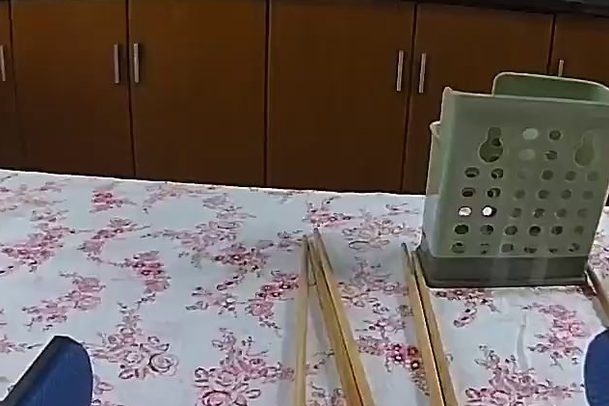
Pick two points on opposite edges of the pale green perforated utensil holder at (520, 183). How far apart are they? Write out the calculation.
Real size ≈ 15.5 cm
Opposite edges: (513, 285), (536, 75)
Size in the image = √((536 - 513)² + (285 - 75)²) = 211 px
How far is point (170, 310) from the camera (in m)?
0.369
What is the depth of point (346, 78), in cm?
154.2
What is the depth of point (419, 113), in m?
1.577
